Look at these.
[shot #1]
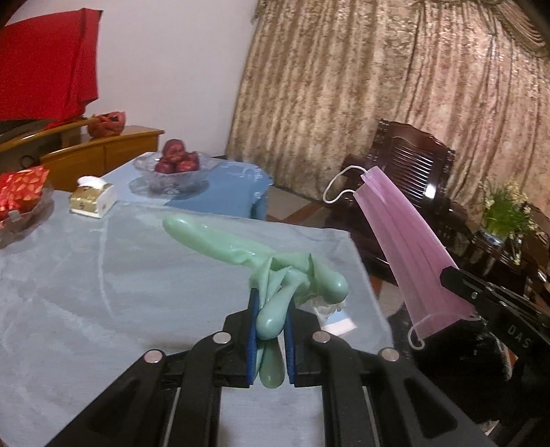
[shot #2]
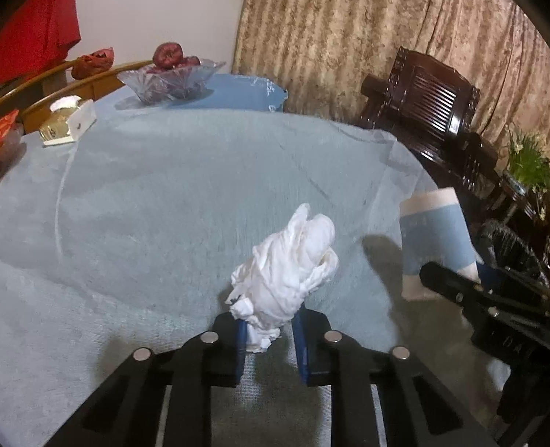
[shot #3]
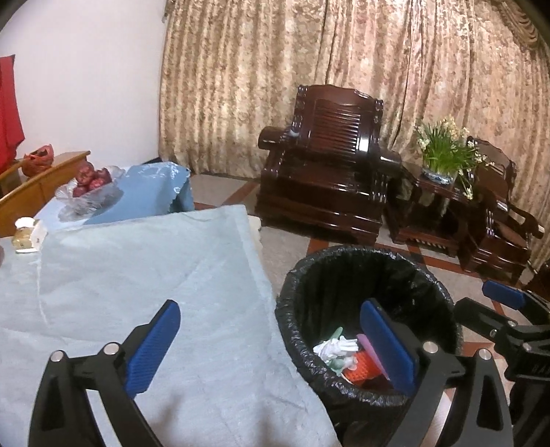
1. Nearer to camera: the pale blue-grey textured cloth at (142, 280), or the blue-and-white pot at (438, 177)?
the pale blue-grey textured cloth
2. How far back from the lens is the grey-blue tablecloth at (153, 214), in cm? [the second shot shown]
17.6 cm
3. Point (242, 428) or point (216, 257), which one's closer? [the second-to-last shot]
point (242, 428)
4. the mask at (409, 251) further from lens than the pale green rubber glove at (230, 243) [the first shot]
yep
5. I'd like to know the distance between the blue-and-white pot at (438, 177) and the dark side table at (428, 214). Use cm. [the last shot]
56.5 cm
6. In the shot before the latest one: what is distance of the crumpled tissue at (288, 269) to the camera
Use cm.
9.2 cm
